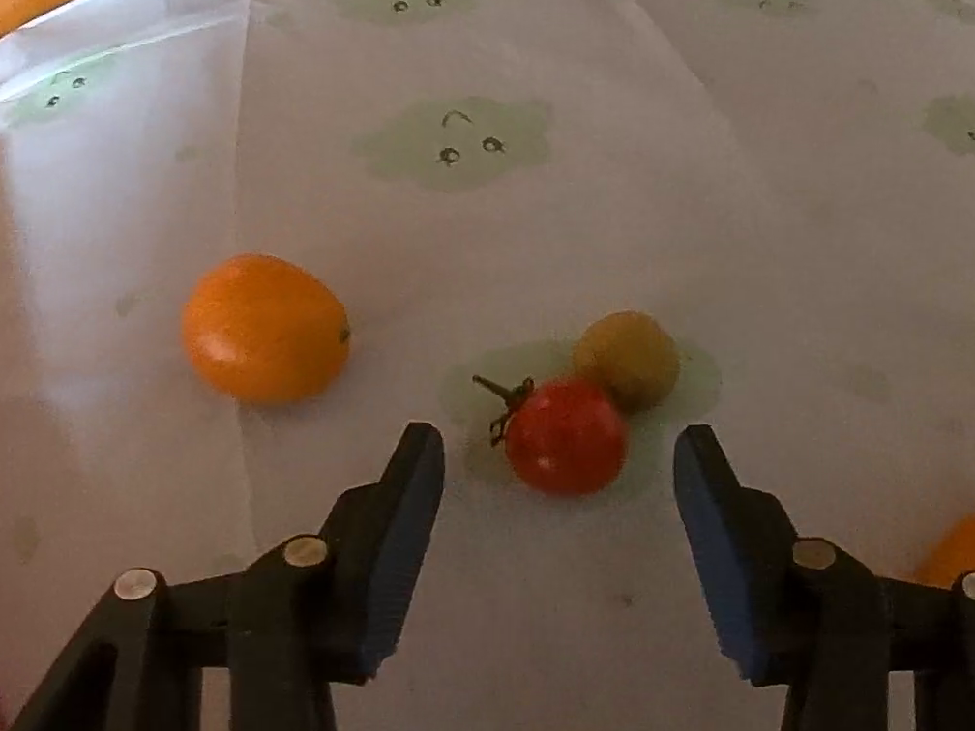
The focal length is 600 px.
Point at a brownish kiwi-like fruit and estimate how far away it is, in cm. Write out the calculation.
Location: (627, 362)
Endpoints: (589, 327), (671, 391)
Size in pixels = √((671 − 589)² + (391 − 327)²) = 104 px
True size ≈ 2.4 cm
Depth = focal length × true size ÷ size in pixels = 600 × 2.4 ÷ 104 = 13.8 cm
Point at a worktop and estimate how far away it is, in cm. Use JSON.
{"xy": [755, 207], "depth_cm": 18.2}
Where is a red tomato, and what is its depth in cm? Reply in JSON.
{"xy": [567, 436], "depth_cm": 11.6}
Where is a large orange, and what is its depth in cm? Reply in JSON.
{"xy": [267, 328], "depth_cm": 11.4}
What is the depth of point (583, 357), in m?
0.133
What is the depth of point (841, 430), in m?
0.142
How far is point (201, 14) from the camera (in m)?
0.213
